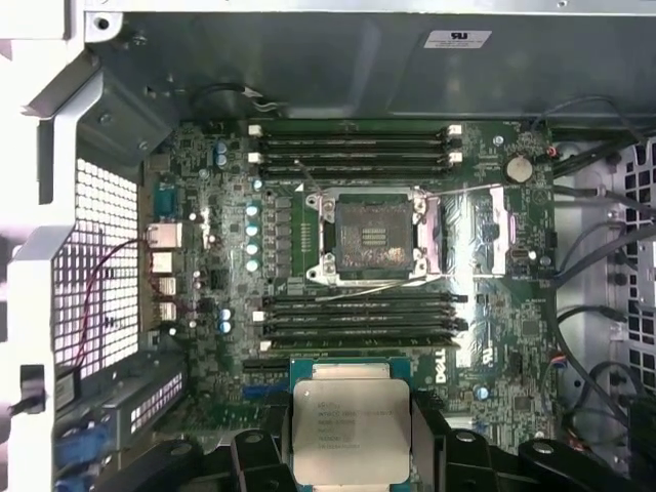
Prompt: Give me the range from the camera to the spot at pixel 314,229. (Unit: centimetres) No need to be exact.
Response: 31 cm

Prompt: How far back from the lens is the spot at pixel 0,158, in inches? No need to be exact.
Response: 13 in

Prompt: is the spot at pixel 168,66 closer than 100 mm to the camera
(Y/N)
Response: N

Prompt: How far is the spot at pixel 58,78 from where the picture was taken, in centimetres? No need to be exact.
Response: 16 cm

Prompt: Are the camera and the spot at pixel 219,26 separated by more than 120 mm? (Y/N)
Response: Y

